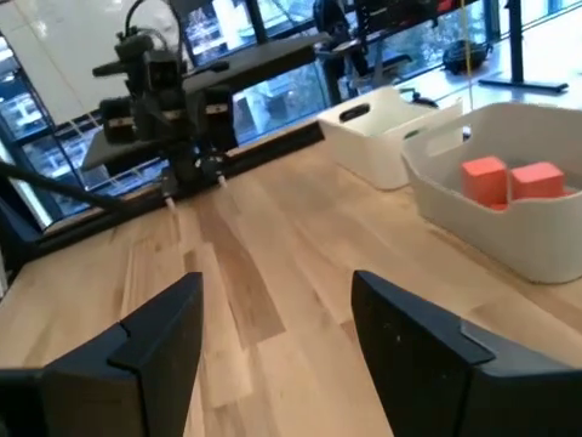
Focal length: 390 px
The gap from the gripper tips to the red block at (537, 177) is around 31.4 centimetres.
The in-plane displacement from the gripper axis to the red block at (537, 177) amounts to 22.8 centimetres to the right and 2.3 centimetres down.
